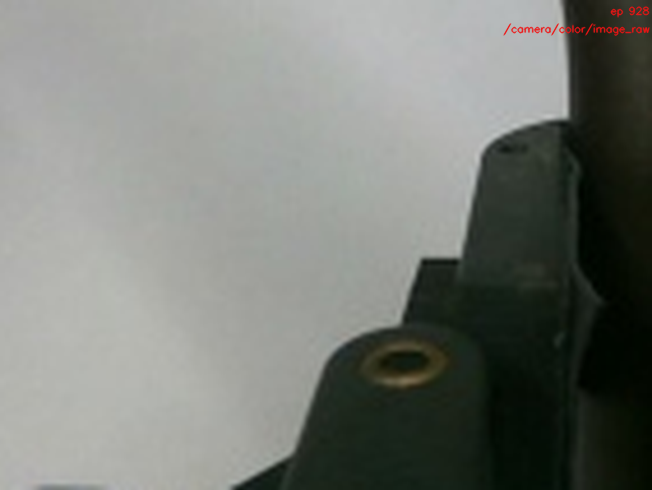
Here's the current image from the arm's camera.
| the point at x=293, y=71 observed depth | 22.7 centimeters |
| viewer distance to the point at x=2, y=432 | 20.5 centimeters |
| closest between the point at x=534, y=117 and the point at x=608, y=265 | the point at x=608, y=265 |
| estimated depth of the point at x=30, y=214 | 22.4 centimeters |
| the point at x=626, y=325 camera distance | 8.1 centimeters |
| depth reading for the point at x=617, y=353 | 8.2 centimeters |
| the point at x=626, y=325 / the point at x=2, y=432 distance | 15.0 centimeters |
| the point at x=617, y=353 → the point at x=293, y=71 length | 15.6 centimeters |
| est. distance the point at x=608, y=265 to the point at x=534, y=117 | 13.5 centimeters |
